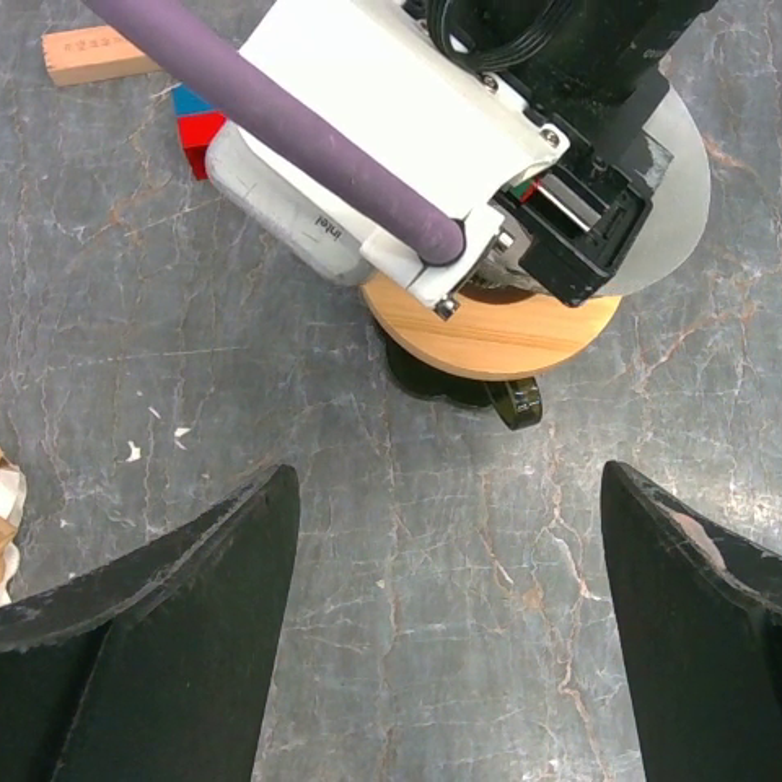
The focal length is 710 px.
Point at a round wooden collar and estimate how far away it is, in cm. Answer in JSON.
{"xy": [509, 338], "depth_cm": 29.1}
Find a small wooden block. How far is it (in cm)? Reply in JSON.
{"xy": [92, 56], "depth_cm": 39.5}
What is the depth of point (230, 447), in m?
0.362
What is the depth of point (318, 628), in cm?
34.4
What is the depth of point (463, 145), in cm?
14.0
